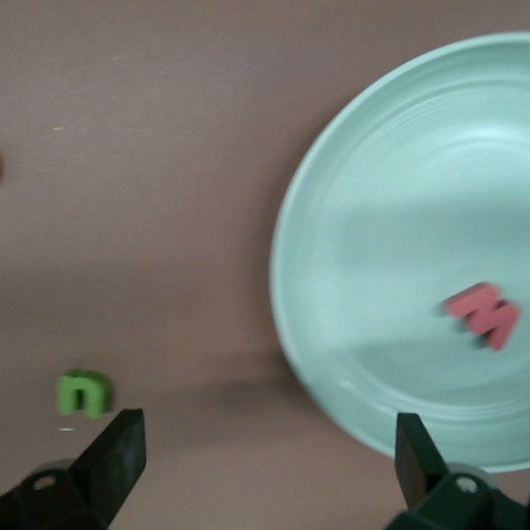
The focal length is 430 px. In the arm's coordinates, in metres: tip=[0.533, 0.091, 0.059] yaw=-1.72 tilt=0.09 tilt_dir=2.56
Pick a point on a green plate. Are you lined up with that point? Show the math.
Green plate: pixel (491, 162)
Going straight down, the gripper lands at: (284, 355)
Error right in the picture ≈ 0.098 m
Error up in the picture ≈ 0.099 m
Picture right, in the arm's axes = (cos(yaw), sin(yaw)) = (cos(-1.72), sin(-1.72)) = (-0.149, -0.989)
Picture up, in the arm's axes = (-sin(yaw), cos(yaw)) = (0.989, -0.149)
Move = error right × picture right + error up × picture up = 0.098 × (-0.149, -0.989) + 0.099 × (0.989, -0.149) = (0.083, -0.112) m
Goal = tip + move = (0.533, 0.091) + (0.083, -0.112) = (0.616, -0.021) m
Distance to move = √(0.083² + (-0.112)²) = 0.139 m
Lined up (within 0.02 m)? 0.139 ≥ 0.02, so no
